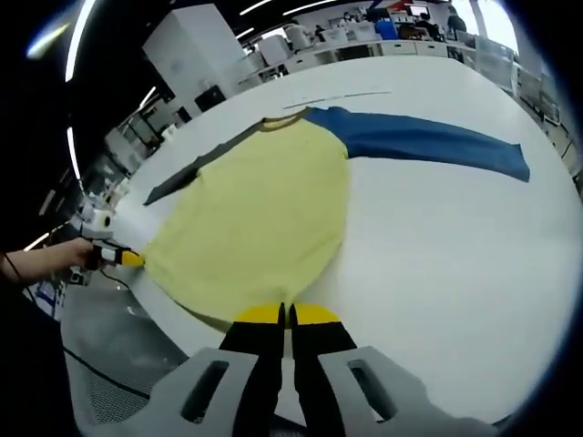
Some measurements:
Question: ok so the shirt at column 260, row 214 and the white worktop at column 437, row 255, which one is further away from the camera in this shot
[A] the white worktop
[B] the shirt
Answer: [B] the shirt

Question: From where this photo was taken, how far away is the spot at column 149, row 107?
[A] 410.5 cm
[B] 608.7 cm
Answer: [A] 410.5 cm

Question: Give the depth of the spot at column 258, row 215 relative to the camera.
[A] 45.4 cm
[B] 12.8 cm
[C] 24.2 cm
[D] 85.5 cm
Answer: [C] 24.2 cm

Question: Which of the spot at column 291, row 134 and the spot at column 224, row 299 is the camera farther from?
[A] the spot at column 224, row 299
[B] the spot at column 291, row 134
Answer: [B] the spot at column 291, row 134

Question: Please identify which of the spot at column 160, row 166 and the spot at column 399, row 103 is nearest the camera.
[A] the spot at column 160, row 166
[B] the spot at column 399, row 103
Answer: [B] the spot at column 399, row 103

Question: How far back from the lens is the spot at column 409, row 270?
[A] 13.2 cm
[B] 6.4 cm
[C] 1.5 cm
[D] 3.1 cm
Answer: [A] 13.2 cm

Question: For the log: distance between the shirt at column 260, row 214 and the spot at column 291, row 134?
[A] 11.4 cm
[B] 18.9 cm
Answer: [B] 18.9 cm

